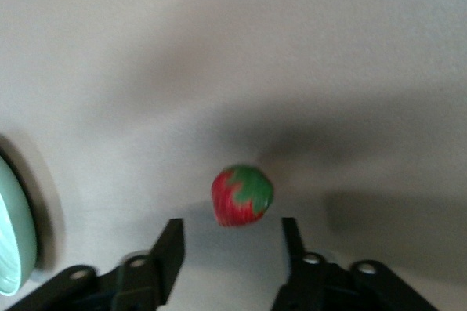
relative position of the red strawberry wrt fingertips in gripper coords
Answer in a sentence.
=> Your fingertips get to the red strawberry if you move the hand 0.6 cm to the right, 2.7 cm up and 0.8 cm back.
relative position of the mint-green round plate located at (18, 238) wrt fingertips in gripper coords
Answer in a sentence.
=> Your fingertips get to the mint-green round plate if you move the hand 23.4 cm to the left, 7.8 cm down and 14.6 cm forward.
